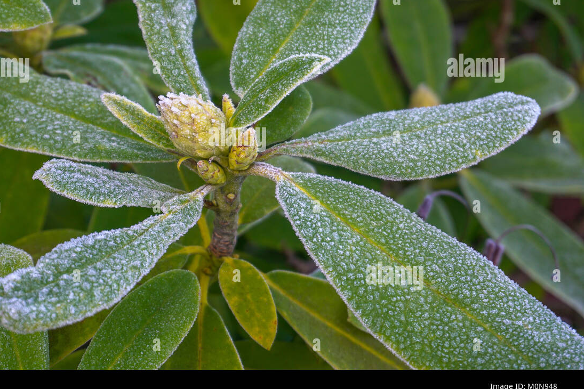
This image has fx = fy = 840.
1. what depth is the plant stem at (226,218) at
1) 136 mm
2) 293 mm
2
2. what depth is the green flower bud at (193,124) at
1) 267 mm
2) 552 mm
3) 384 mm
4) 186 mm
1
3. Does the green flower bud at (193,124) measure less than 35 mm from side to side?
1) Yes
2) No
1
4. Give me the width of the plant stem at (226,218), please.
7 mm
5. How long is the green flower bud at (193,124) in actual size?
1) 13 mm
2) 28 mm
2
